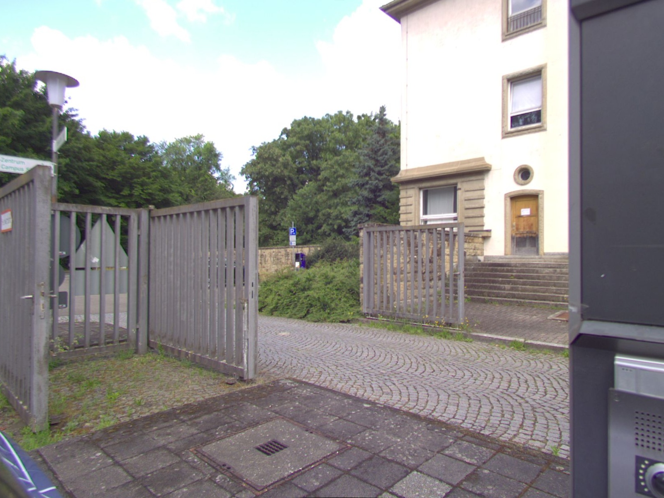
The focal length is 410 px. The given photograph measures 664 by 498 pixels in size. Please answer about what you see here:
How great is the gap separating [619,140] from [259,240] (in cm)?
1271

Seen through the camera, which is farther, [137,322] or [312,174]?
[312,174]

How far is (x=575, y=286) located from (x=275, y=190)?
41246mm

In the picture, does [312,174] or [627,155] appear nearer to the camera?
[627,155]

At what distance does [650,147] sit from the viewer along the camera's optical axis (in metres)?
12.0

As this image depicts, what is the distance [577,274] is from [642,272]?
4.86 ft

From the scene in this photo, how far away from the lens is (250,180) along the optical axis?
51836 mm

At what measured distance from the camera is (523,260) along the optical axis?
1382cm

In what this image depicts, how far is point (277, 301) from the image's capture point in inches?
482

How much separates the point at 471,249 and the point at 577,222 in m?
3.41

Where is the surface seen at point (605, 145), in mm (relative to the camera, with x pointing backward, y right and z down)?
(-12737, 8553, -3135)

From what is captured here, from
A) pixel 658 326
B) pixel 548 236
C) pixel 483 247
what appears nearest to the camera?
pixel 658 326

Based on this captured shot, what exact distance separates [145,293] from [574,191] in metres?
13.0

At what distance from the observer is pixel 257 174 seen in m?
49.6

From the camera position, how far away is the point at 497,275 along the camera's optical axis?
12.7 m

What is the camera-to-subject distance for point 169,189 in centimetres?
5496

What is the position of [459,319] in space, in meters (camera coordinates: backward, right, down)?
(-8.54, 2.64, 1.42)

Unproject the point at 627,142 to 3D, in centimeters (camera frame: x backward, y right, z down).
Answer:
(-1233, 896, -312)

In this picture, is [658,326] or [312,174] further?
[312,174]

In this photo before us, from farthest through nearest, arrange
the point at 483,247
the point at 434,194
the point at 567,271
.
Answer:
the point at 434,194, the point at 483,247, the point at 567,271

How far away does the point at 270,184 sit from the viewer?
49.1 m

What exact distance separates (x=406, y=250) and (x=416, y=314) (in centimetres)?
146

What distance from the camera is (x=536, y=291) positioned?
11.3 metres
